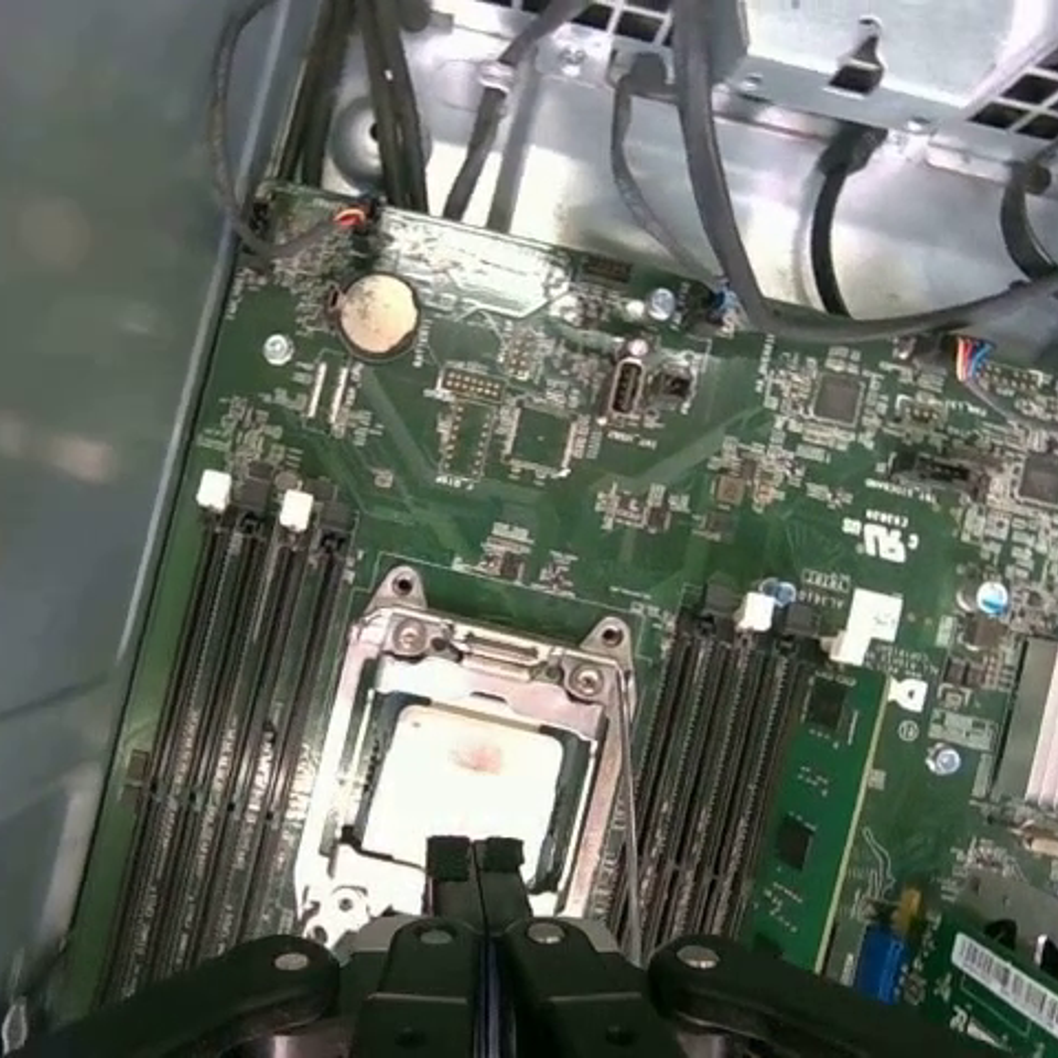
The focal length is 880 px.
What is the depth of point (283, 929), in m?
0.23
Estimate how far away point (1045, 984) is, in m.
0.17
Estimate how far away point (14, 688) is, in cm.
16.5
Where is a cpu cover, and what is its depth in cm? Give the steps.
Pixel: (486, 653)
Endpoints: (325, 744), (611, 809)
Span in pixels = √((611 - 325)² + (809 - 744)²) = 293 px
Real span ≈ 7.6 cm
Distance = focal length · real span / span in pixels = 880 · 7.6 / 293 = 22.8 cm
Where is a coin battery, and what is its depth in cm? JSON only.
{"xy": [369, 316], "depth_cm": 22.4}
